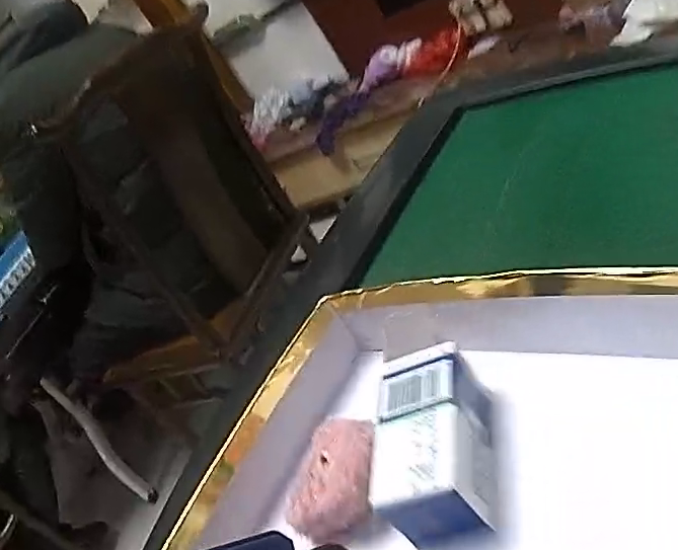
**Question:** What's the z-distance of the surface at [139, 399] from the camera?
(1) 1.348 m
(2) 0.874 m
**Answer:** 1

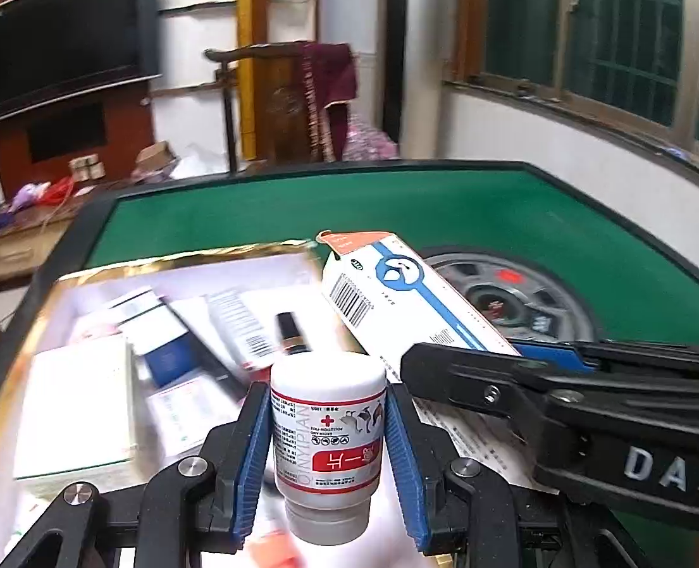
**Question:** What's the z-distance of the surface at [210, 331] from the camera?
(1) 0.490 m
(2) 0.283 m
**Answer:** 2

